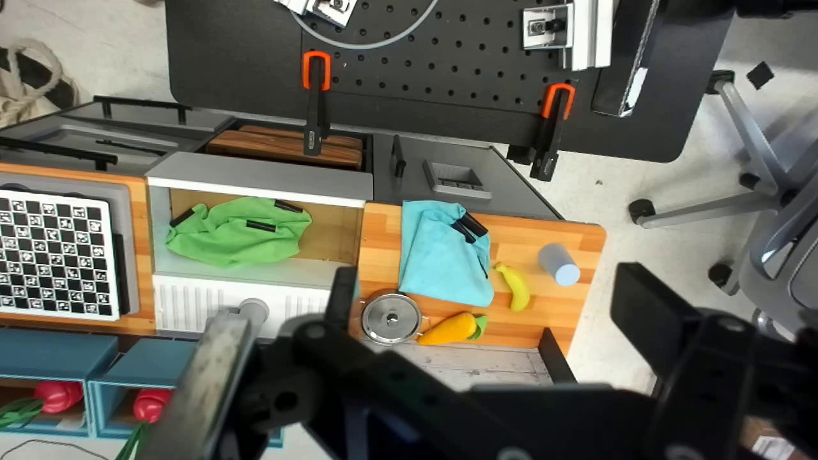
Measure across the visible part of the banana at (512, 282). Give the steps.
Physical size ≈ 7.9 cm
Edges: (505, 265), (524, 308)
Size in the image = √((524 − 505)² + (308 − 265)²) = 47 px
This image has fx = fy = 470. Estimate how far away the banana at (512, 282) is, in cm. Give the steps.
Depth = focal length × physical size / size in the image = 470 × 7.9 / 47 = 79.0 cm
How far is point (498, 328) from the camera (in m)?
0.829
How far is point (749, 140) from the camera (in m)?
1.136
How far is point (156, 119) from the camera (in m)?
1.088
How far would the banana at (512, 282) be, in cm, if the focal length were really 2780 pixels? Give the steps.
Depth = focal length × physical size / size in the image = 2780 × 7.9 / 47 = 467.3 cm
